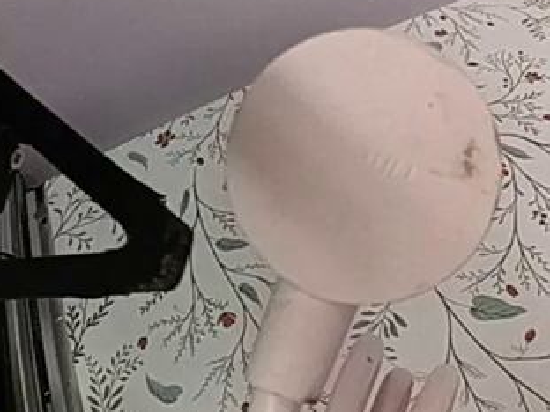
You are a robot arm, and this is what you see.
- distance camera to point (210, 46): 53.7 centimetres
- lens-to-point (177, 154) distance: 47.9 centimetres
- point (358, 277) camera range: 7.3 centimetres
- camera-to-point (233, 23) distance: 52.8 centimetres
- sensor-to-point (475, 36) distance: 48.9 centimetres
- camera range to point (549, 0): 50.1 centimetres
